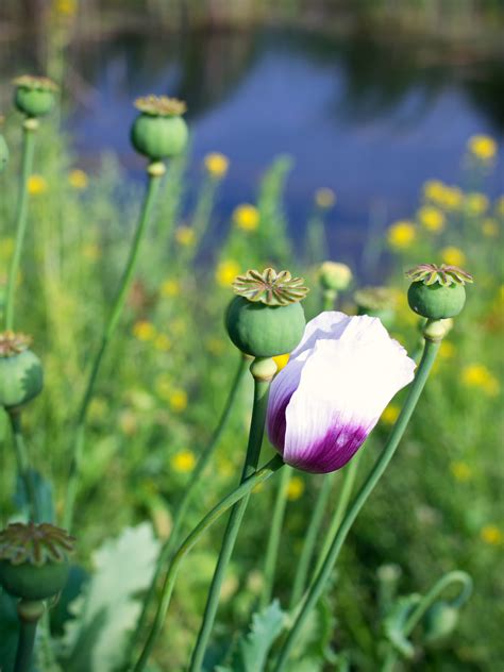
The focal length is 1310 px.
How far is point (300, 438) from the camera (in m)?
0.542
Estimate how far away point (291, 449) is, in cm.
54.2
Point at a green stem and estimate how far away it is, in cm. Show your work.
Pixel: (107, 335)
Edge pixels: (63, 523), (155, 163)
Size in the image = sqrt((155 - 63)^2 + (523 - 163)^2) = 372 px
Real size: about 21.1 cm
Distance from the camera = focal length * real size / size in the image = 1310 * 21.1 / 372 = 74.3 cm
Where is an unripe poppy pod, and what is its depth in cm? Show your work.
Pixel: (160, 128)
Edge pixels: (158, 160), (161, 96)
Size in the image = sqrt((161 - 158)^2 + (160 - 96)^2) = 64 px
Real size: about 3.6 cm
Distance from the camera = focal length * real size / size in the image = 1310 * 3.6 / 64 = 73.7 cm
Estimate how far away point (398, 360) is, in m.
0.546
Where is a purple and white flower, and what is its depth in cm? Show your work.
Pixel: (335, 390)
Edge pixels: (288, 463), (378, 320)
Size in the image = sqrt((378 - 288)^2 + (463 - 320)^2) = 169 px
Real size: about 7.0 cm
Distance from the camera = focal length * real size / size in the image = 1310 * 7.0 / 169 = 54.3 cm
